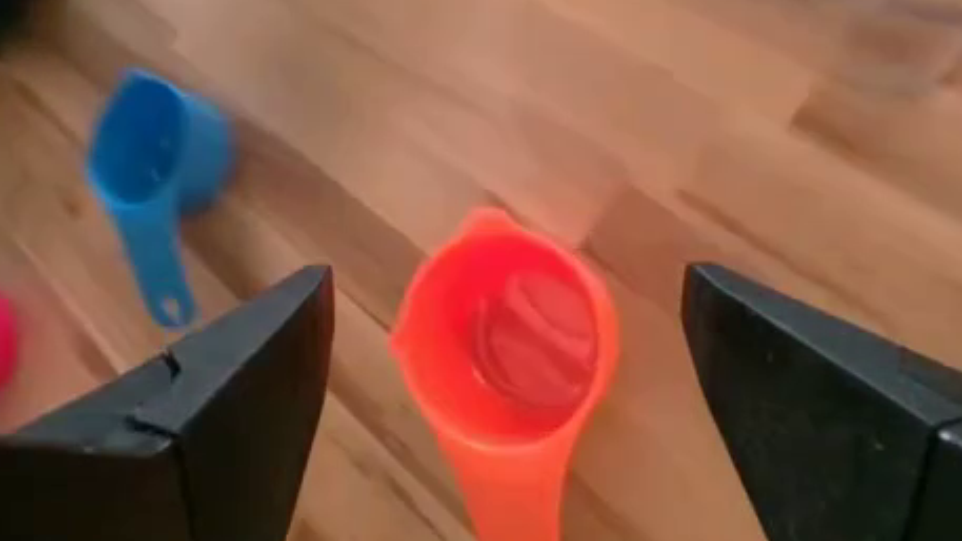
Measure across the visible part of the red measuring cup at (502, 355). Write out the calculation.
Actual size ≈ 10.4 cm
Edge pixels: (461, 489), (539, 236)
Size in the image = sqrt((539 - 461)^2 + (489 - 236)^2) = 265 px
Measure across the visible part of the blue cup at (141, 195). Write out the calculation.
Actual size ≈ 6.2 cm
Edge pixels: (88, 183), (199, 209)
Size in the image = sqrt((199 - 88)^2 + (209 - 183)^2) = 114 px
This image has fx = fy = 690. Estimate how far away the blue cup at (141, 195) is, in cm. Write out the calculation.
Depth = focal length * actual size / size in the image = 690 * 6.2 / 114 = 37.5 cm
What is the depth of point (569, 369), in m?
0.30
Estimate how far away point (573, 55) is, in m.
0.33
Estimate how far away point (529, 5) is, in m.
0.34
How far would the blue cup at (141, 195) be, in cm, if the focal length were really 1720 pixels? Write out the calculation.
Depth = focal length * actual size / size in the image = 1720 * 6.2 / 114 = 93.5 cm
